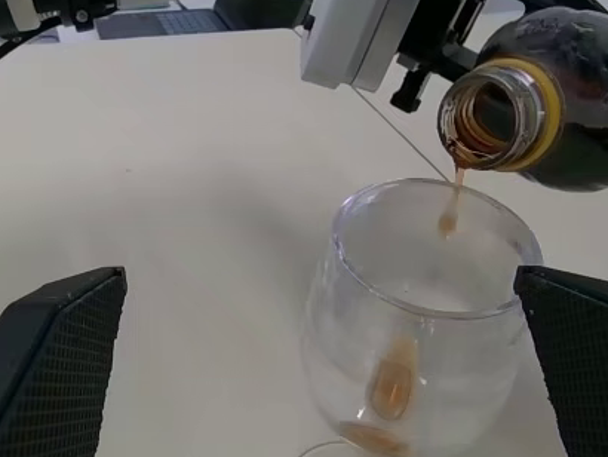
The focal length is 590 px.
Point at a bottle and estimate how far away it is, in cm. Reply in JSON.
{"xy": [580, 100], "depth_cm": 16.2}
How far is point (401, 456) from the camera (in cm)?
18.8
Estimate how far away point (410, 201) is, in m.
0.17
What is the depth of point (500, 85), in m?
0.16
